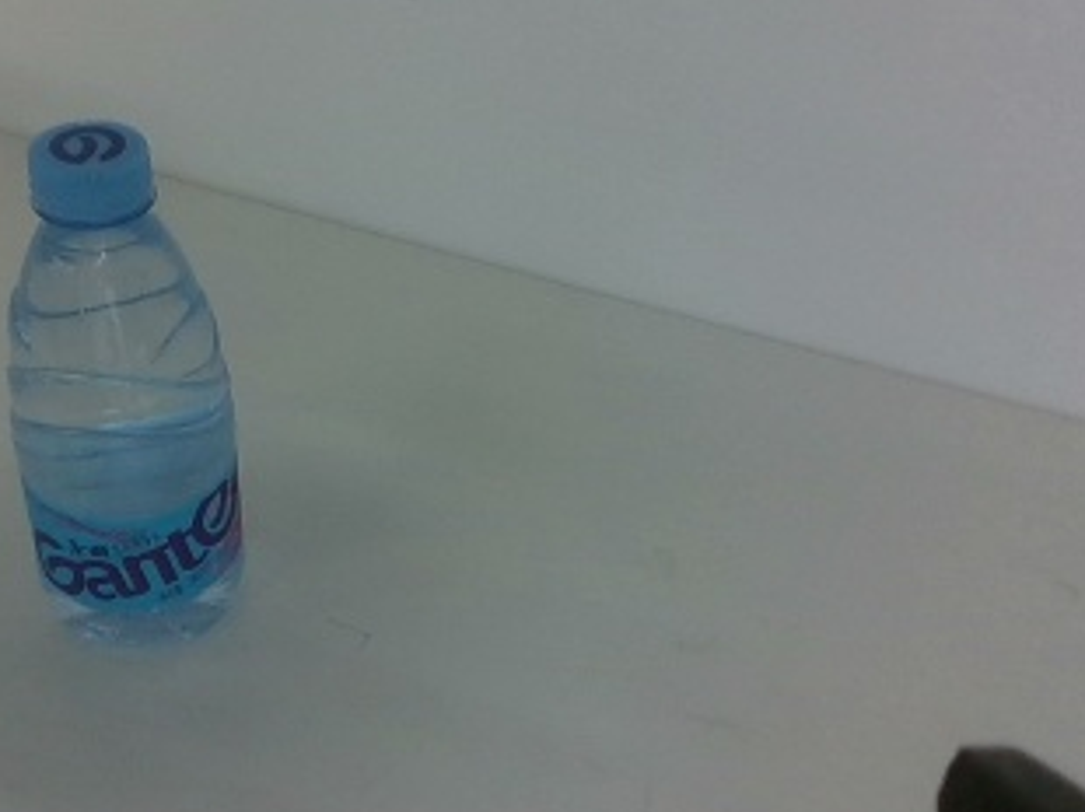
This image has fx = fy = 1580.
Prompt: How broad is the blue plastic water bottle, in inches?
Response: I'd estimate 2.3 in.

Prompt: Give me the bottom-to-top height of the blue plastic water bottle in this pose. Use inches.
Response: It's 6.7 in tall.

